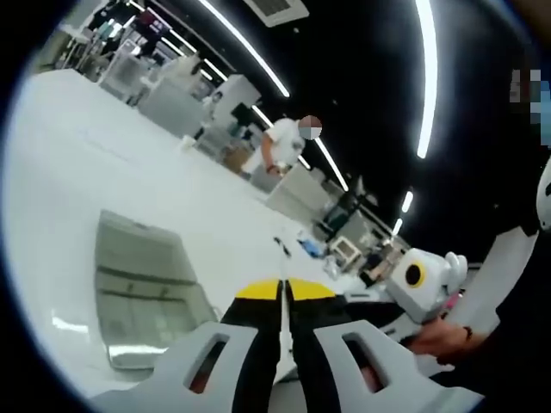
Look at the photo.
<question>The spot at (318, 211) is how far from the camera? [cm]</question>
<answer>169 cm.</answer>
<question>How far does the camera sit from the spot at (254, 88)? [cm]</question>
<answer>449 cm.</answer>
<question>Can you see whether the spot at (354, 205) or the spot at (419, 276) is farther from the camera?</question>
<answer>The spot at (354, 205).</answer>
<question>Depth of the spot at (304, 193) minus depth of the spot at (377, 343)? [cm]</question>
<answer>136 cm.</answer>
<question>The spot at (318, 211) and the spot at (377, 343): distance? [cm]</question>
<answer>167 cm.</answer>
